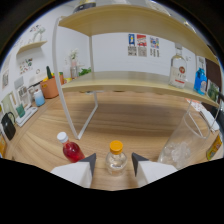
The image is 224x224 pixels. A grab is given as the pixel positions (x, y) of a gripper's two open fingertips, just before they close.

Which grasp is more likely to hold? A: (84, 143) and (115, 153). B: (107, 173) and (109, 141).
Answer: B

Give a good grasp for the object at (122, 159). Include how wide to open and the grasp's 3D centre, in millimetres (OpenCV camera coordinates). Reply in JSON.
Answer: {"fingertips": [[97, 150], [133, 161]], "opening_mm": 60, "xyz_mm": [4, 69, 126]}

